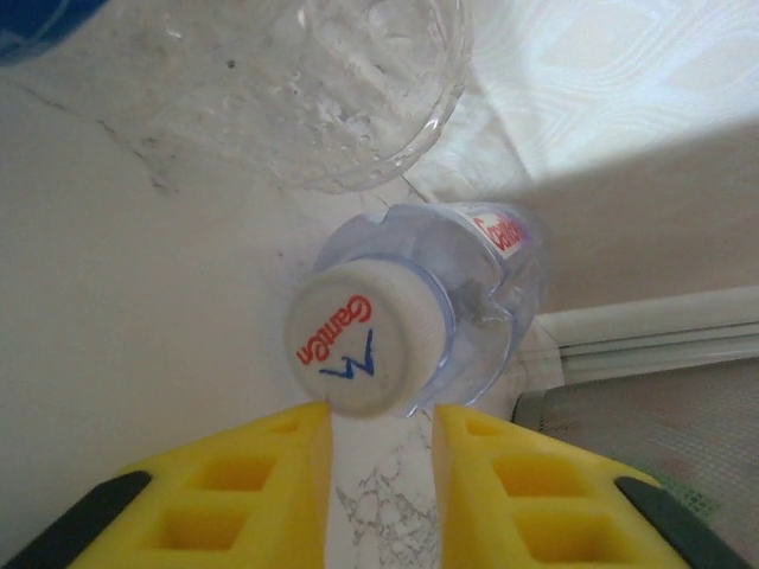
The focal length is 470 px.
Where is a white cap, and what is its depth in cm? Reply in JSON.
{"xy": [364, 326], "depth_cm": 8.9}
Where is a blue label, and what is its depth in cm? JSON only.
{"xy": [32, 24], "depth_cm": 4.5}
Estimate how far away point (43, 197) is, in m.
0.072
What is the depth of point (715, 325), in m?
0.526
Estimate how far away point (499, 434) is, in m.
0.078
